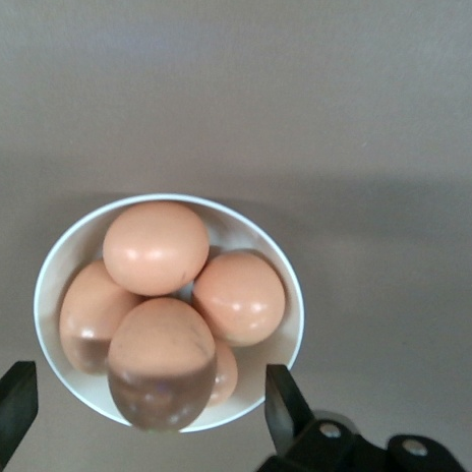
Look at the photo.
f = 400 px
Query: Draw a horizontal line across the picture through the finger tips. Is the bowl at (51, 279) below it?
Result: no
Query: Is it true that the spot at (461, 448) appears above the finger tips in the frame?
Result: no
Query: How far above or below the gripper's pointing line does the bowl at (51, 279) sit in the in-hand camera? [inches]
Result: up 1.4
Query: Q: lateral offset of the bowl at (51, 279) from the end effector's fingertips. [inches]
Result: left 1.9
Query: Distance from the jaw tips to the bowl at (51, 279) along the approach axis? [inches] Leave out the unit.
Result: 0.7
